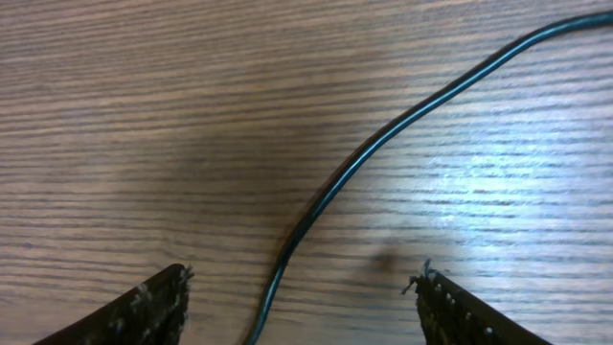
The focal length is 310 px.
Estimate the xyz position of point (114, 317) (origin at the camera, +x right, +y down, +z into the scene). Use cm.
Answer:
(-3.9, 2.9, 6.1)

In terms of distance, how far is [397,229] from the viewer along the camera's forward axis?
124 millimetres

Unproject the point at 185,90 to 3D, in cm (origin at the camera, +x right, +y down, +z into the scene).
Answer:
(-5.7, -3.9, 14.5)

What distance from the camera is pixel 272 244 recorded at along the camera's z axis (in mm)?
134

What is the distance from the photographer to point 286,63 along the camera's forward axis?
0.444 feet

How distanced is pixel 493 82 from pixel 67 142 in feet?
0.654

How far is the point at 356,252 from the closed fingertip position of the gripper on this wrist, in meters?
0.038

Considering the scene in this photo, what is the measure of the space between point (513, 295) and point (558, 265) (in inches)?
0.75

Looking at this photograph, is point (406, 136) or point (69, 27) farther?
point (69, 27)

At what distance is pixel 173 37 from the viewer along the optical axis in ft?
0.483

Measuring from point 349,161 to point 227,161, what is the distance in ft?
0.178

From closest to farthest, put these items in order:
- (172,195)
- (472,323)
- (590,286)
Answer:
(472,323) → (590,286) → (172,195)

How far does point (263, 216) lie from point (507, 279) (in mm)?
98

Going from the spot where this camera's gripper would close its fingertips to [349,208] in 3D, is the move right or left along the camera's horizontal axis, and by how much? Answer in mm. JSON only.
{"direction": "right", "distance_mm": 18}

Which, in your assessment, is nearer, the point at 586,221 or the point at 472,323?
the point at 472,323

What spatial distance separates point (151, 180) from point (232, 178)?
0.136 feet

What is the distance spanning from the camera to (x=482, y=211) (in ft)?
0.386

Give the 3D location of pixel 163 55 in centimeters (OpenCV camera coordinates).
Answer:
(-6.9, -5.6, 14.8)

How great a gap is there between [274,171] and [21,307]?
0.507 feet

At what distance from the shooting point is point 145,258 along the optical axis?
147mm

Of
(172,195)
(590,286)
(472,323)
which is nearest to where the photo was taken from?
(472,323)

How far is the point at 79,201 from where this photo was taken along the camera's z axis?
15.6 cm

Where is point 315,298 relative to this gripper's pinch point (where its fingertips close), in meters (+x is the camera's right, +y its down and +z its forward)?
(0.004, 0.019, 0.035)

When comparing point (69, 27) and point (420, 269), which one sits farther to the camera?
point (69, 27)

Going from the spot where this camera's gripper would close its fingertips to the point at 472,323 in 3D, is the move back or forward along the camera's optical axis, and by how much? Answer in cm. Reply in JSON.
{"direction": "back", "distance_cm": 2.9}

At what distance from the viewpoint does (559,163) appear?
113 mm

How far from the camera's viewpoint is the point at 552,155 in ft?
0.372
